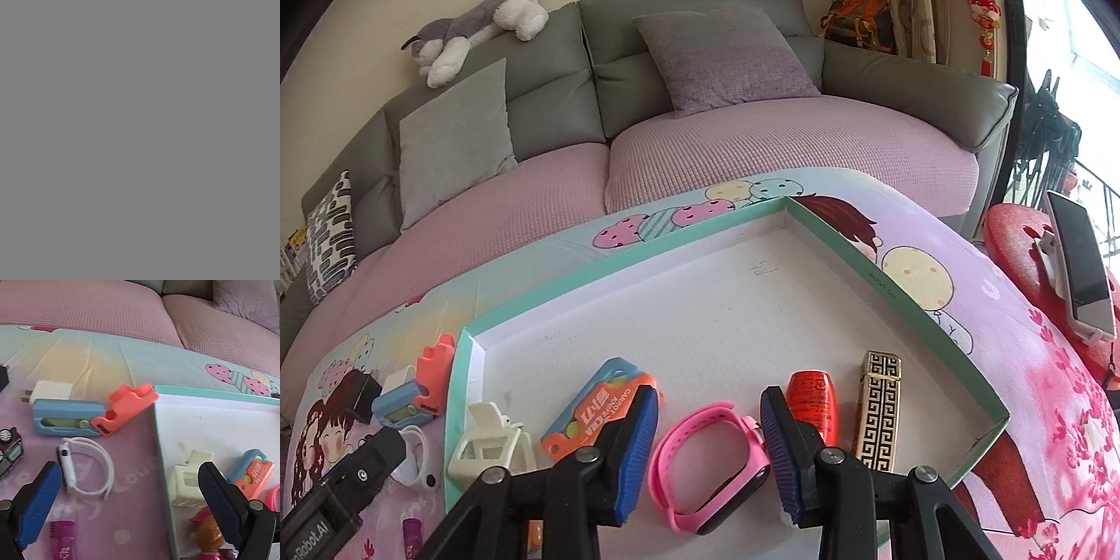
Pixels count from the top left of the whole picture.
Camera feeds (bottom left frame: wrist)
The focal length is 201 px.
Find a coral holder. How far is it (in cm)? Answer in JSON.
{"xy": [128, 406], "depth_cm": 19.3}
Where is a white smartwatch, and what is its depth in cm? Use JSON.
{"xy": [85, 469], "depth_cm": 18.0}
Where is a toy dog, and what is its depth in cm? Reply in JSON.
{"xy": [211, 552], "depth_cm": 12.0}
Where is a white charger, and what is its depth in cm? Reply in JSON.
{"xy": [51, 392], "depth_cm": 20.2}
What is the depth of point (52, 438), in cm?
19.3
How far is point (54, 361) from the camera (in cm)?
26.4
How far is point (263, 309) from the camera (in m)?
0.660
